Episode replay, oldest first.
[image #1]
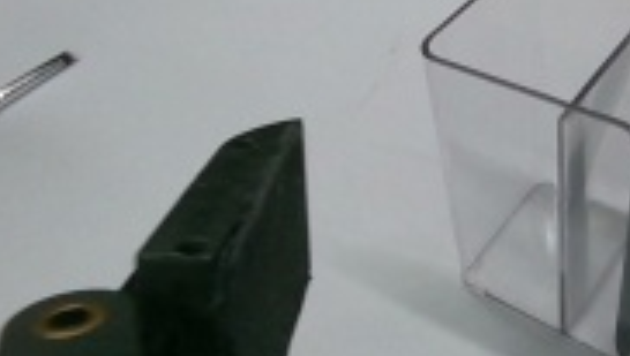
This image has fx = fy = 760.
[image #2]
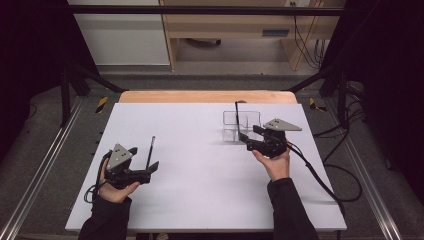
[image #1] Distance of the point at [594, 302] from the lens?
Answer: roughly 8.3 in
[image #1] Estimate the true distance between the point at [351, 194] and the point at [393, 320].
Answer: roughly 2.5 in
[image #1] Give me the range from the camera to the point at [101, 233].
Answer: roughly 12.7 in
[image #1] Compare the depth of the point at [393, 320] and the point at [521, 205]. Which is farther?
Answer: the point at [393, 320]
